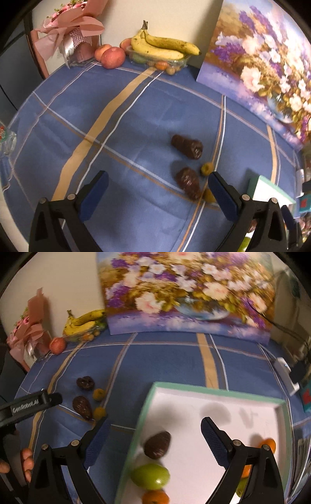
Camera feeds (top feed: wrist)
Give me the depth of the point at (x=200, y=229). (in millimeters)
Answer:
~142 millimeters
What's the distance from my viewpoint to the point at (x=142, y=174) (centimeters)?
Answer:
~17.9 centimeters
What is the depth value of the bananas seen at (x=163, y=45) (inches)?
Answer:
~10.7 inches
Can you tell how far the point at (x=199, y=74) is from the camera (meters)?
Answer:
~0.294 meters
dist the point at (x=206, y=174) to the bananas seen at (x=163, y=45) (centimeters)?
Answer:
~34.4 centimeters
